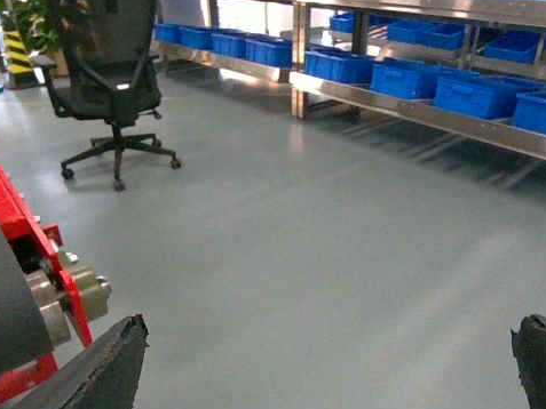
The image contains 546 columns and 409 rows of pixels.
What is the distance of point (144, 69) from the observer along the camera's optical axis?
93.73 inches

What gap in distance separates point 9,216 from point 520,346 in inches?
24.36

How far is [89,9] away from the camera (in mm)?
2074

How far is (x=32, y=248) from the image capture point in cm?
57.6

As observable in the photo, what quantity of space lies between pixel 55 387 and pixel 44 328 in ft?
1.467

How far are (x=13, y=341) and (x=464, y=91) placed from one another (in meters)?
2.365

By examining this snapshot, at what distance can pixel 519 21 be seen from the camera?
1.977 metres

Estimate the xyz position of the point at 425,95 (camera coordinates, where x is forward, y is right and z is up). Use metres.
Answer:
(2.640, 0.872, 0.625)

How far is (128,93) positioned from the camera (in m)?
2.276

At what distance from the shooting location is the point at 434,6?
2247 mm

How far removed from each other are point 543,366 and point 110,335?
85 mm

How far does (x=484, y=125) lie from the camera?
7.380ft

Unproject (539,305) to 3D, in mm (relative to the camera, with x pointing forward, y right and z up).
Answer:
(1581, 944, -360)

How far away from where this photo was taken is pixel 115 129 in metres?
2.521

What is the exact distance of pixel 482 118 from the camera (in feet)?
7.537

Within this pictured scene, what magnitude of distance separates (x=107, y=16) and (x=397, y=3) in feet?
4.702

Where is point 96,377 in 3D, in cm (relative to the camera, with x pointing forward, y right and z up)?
(7.5, -2.9, -2.9)
